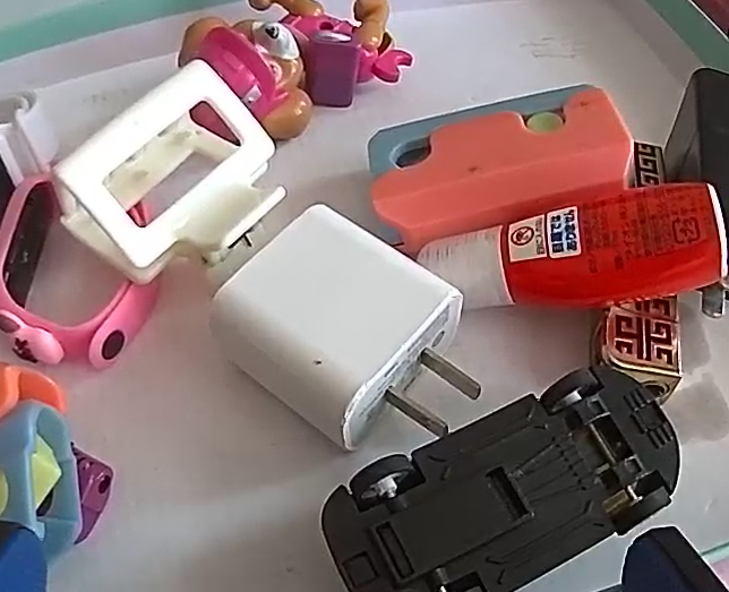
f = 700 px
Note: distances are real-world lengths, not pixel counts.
point-to-point distance the spot at (x=39, y=119)–the spot at (x=265, y=360)	12 centimetres
the spot at (x=404, y=574) distance to camera	12 centimetres
farther from camera (the spot at (x=39, y=119) vs the spot at (x=520, y=37))	the spot at (x=520, y=37)
measured depth of the spot at (x=636, y=206)	15 centimetres
the spot at (x=591, y=479) camera depth	13 centimetres
